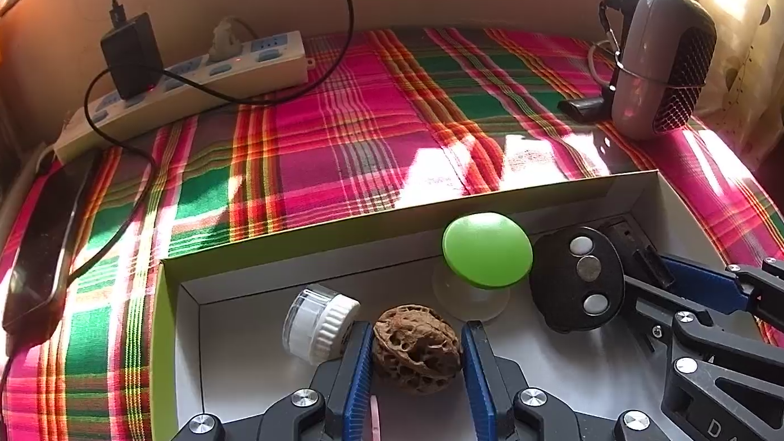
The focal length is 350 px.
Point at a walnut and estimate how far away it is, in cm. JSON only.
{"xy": [415, 347], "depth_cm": 10.3}
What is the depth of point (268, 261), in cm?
12.0
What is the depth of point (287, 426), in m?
0.067
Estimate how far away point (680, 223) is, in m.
0.145
